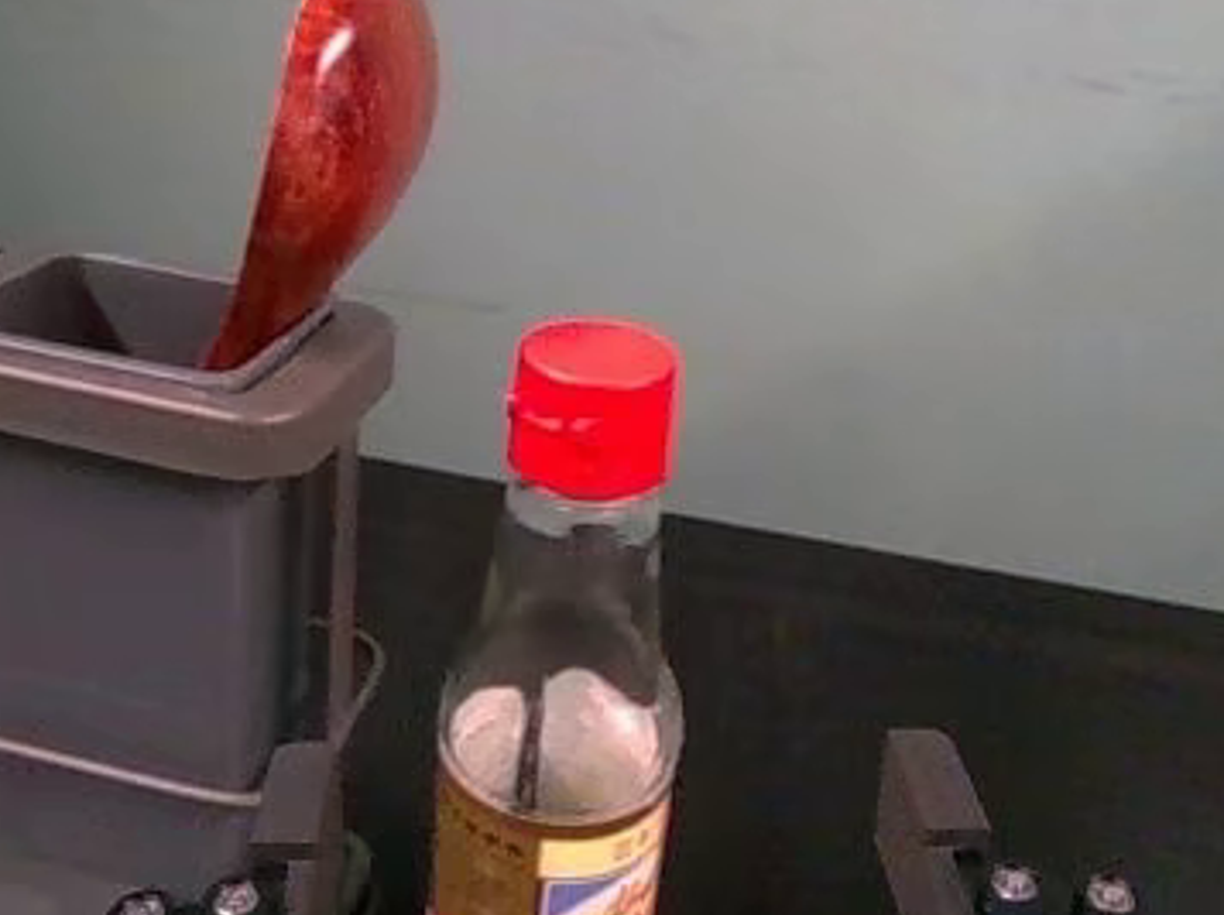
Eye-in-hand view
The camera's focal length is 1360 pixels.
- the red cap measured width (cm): 2.8
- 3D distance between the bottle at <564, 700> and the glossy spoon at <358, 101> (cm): 11.3
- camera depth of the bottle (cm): 24.4
